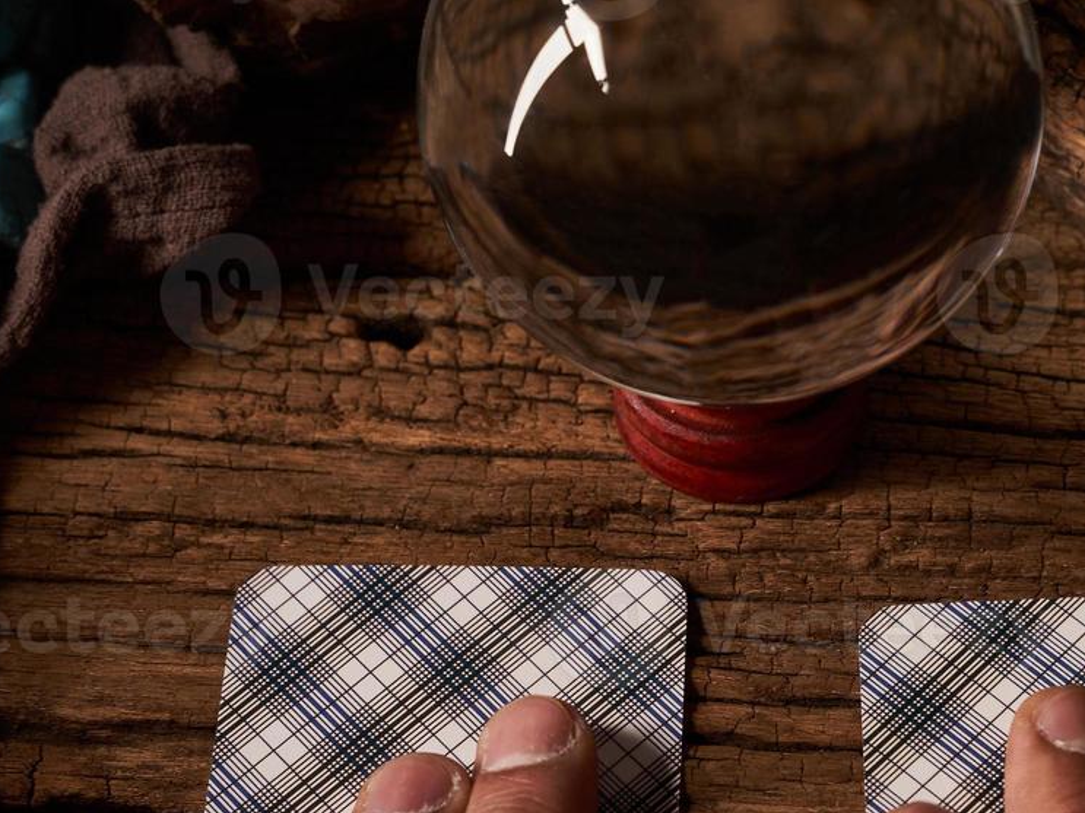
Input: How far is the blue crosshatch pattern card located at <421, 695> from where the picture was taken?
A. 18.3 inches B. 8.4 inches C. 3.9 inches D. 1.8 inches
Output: A.
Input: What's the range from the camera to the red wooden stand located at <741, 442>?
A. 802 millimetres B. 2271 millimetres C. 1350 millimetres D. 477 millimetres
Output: D.
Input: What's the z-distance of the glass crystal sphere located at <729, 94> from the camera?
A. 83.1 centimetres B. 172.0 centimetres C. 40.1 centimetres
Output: C.
